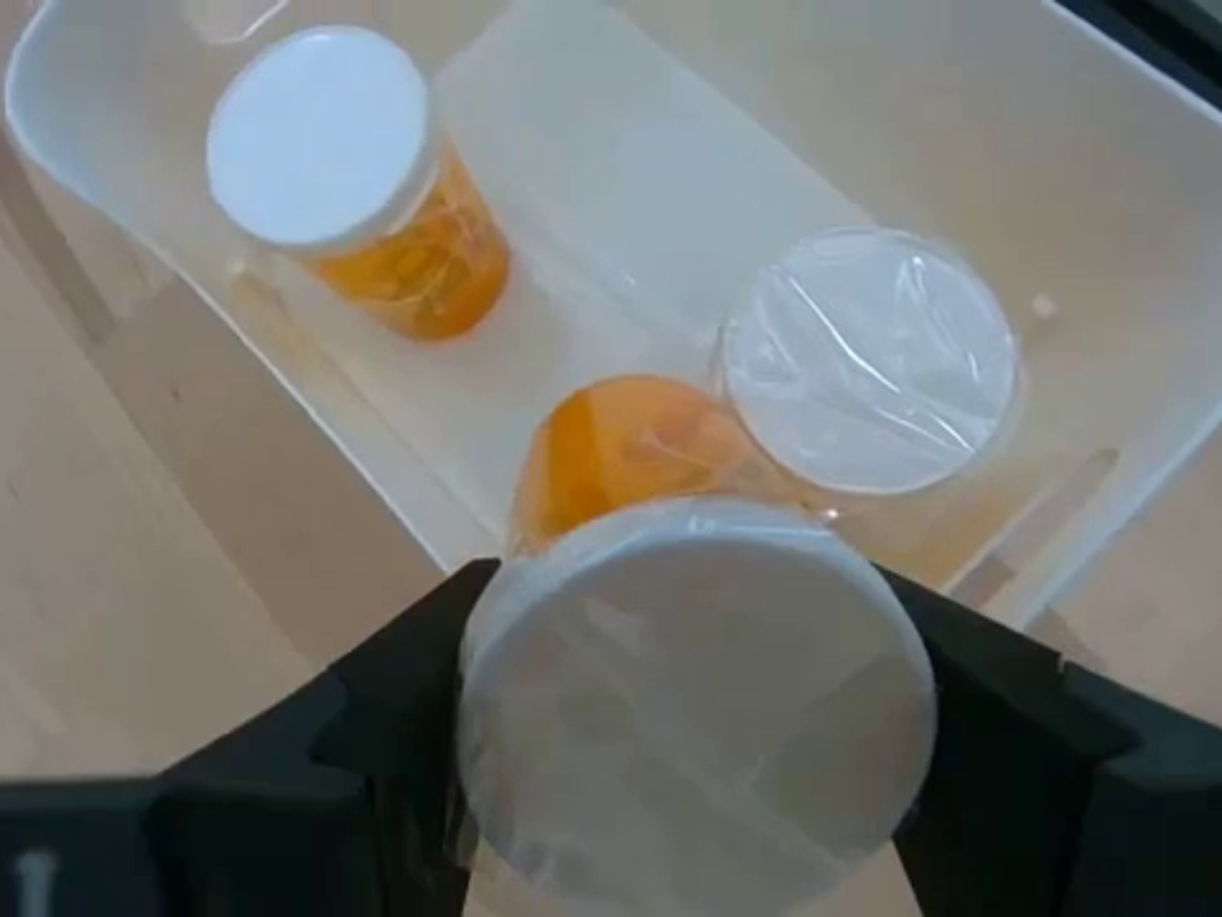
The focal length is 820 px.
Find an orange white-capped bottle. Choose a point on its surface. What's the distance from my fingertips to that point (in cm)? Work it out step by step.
Where the fingertips would meet: pixel (675, 599), depth: about 10.9 cm
Orange white-capped bottle: pixel (344, 187), depth: about 14.7 cm
Ahead = object depth - fingertip depth = 14.7 - 10.9 = 3.8 cm
Right of the fingertips: about -5.5 cm
Down from the fingertips: about -6.7 cm
Straight-line distance = sqrt(ahead^2 + right^2 + down^2) = sqrt(3.8^2 + (-5.5)^2 + (-6.7)^2) = 9.5 cm
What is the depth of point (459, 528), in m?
0.204
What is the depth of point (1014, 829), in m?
0.065
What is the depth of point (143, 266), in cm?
23.5
